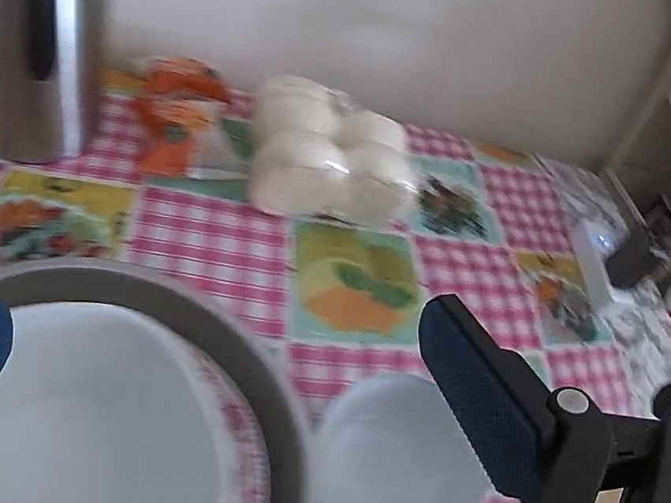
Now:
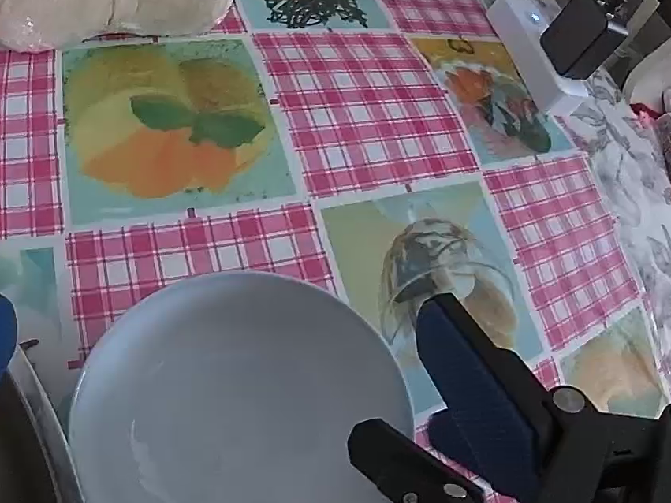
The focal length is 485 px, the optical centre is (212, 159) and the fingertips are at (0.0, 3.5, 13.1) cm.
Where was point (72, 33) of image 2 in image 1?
[303, 209]
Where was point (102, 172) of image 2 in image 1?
[315, 307]
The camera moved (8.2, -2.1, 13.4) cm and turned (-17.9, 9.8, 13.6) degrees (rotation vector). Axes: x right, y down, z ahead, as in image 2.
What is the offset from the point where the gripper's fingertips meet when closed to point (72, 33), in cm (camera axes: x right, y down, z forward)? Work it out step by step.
Match in image 1: (303, 209)
Lens distortion: too large to triangulate
Depth by eye ≈ 26.8 cm
Right of the camera ≈ -8.2 cm
Down from the camera ≈ -7.4 cm
From the fingertips = (right, down, depth) − fingertips = (-8.2, -7.4, 26.8) − (0.0, 3.5, 13.1) = (-8.2, -10.9, 13.7) cm
If I closed now, would that point be between the fingertips? no
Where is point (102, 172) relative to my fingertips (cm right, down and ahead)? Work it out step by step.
Match in image 1: (315, 307)
Lens distortion: too large to triangulate
Depth by eye ≈ 23.8 cm
Right of the camera = (x − centre x) × depth ÷ focal length = (102 − 212) × 23.8 ÷ 485 = -5.4 cm
Down from the camera = (y − centre y) × depth ÷ focal length = (172 − 159) × 23.8 ÷ 485 = 0.6 cm
From the fingertips = (right, down, depth) − fingertips = (-5.4, 0.6, 23.8) − (0.0, 3.5, 13.1) = (-5.4, -2.9, 10.7) cm
If I closed now, would that point be between the fingertips? no
